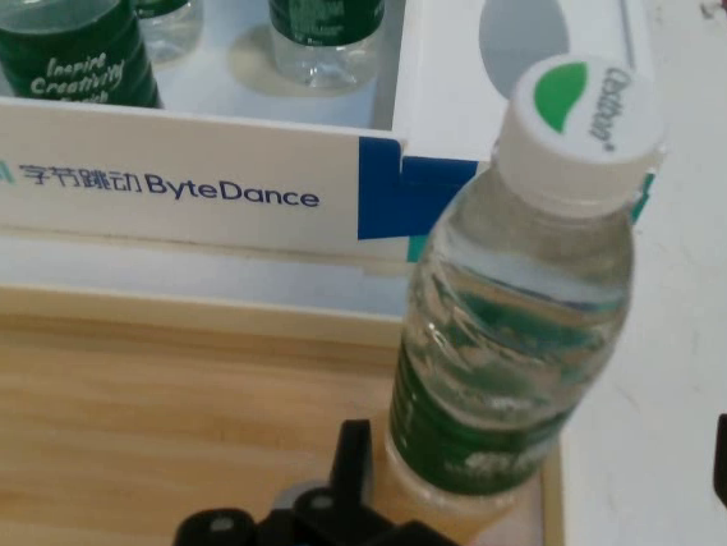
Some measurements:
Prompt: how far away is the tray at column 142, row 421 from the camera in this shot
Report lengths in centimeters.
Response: 31.5 centimeters

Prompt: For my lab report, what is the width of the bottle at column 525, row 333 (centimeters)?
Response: 5.6 centimeters

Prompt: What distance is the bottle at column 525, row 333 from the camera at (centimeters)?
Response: 19.1 centimeters

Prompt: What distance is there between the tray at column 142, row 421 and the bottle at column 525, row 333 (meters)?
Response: 0.188 meters

